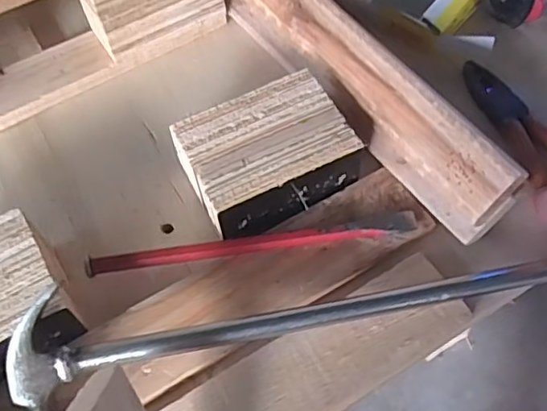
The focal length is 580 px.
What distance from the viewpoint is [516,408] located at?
101.1 cm

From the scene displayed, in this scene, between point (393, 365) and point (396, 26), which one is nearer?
point (393, 365)

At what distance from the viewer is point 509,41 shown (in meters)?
0.556

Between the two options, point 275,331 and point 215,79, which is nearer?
point 275,331

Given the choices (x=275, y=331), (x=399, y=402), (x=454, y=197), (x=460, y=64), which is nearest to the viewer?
(x=275, y=331)

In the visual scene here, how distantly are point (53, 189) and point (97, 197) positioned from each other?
0.040 meters

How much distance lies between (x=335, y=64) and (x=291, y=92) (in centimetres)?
5.1

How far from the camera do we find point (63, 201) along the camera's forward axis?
485 mm

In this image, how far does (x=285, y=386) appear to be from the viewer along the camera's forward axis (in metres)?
0.380

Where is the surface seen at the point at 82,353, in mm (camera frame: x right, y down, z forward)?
(-117, 90, 356)

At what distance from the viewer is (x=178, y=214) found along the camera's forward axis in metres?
0.475

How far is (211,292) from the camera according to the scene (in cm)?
41.7

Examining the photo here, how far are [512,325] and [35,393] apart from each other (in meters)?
0.955

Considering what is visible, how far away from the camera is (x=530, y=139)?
47.8 cm

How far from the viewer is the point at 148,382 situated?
0.383 m

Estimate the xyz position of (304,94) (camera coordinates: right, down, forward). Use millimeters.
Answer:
(24, -86, 454)

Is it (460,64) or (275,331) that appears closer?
(275,331)

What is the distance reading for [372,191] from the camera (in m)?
0.460

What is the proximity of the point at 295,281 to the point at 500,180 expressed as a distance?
157mm

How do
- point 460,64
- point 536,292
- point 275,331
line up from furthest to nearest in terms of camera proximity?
point 536,292 > point 460,64 > point 275,331

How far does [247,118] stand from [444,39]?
213 mm

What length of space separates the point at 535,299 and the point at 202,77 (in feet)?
2.805

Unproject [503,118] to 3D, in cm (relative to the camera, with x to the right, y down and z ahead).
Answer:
(19.5, -7.4, 49.2)
